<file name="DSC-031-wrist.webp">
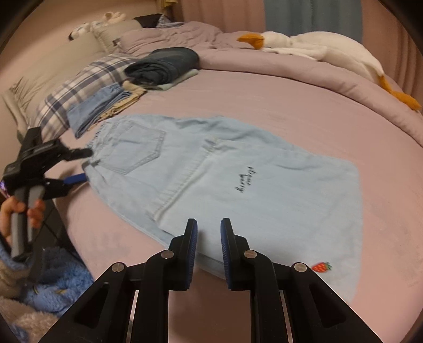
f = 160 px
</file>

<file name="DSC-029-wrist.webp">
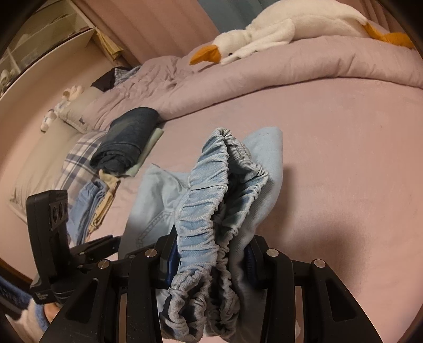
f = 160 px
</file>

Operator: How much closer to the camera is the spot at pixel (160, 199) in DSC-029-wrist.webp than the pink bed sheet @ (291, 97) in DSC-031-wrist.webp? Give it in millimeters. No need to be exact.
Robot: 148 millimetres
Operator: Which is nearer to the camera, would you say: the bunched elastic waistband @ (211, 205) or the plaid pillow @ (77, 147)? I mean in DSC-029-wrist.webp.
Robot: the bunched elastic waistband
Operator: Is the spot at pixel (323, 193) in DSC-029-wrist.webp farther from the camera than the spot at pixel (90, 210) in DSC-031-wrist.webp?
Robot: nope
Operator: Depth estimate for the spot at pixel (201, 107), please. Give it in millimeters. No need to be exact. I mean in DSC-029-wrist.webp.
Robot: 427 millimetres
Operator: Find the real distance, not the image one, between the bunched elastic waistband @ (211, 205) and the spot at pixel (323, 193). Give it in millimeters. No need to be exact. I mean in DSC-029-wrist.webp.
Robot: 137 millimetres
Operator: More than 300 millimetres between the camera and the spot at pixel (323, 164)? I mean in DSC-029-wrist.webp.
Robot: nope
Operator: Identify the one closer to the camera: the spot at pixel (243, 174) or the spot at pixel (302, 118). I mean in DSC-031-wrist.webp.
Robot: the spot at pixel (243, 174)
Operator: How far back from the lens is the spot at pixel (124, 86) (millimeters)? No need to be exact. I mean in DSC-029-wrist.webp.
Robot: 761 millimetres
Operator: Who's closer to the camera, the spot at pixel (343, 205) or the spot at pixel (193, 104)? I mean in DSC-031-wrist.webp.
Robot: the spot at pixel (343, 205)
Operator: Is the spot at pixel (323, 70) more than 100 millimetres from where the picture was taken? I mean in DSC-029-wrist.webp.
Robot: yep
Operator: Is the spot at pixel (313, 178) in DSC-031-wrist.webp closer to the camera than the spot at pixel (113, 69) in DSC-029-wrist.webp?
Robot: yep
